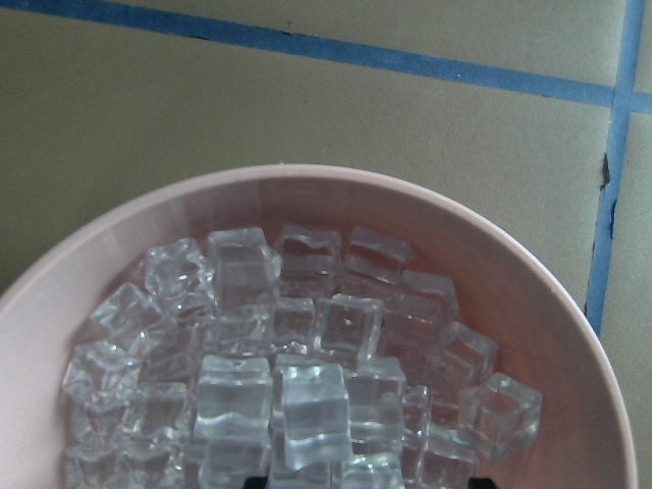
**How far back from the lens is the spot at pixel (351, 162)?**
The spot at pixel (351, 162) sits about 227 mm away.

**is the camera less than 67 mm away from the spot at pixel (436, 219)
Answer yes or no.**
No

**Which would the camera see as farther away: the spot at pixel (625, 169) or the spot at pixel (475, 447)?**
The spot at pixel (625, 169) lies farther out.

